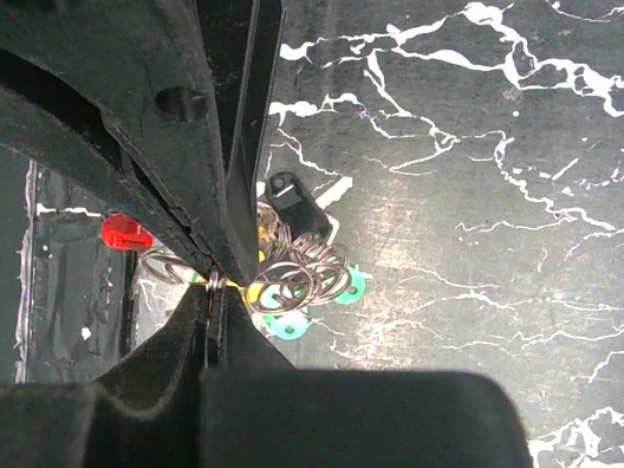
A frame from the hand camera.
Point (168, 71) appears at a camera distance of 0.070m.
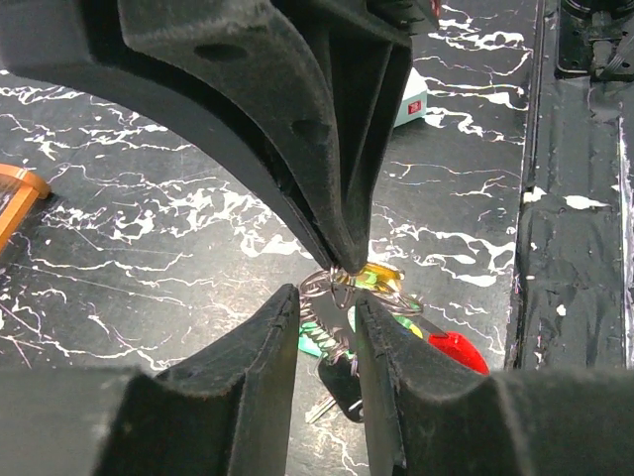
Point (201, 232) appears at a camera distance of 0.380m.
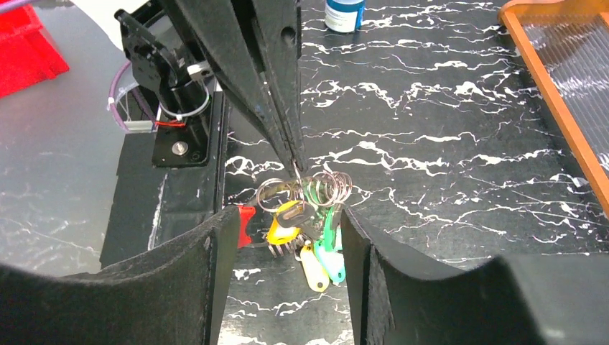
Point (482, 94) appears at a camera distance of 0.459m.
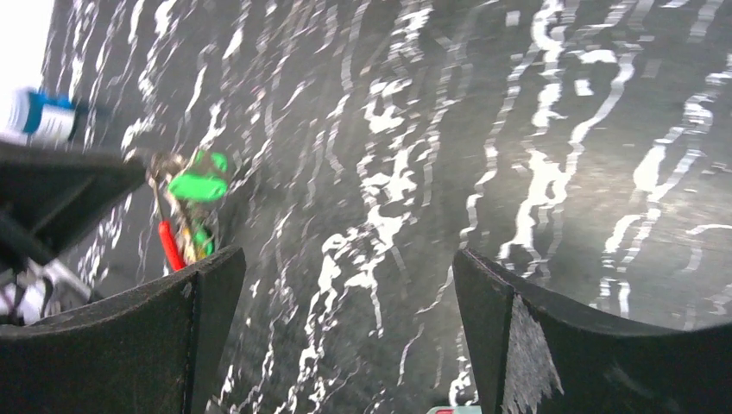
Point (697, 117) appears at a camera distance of 0.212m.
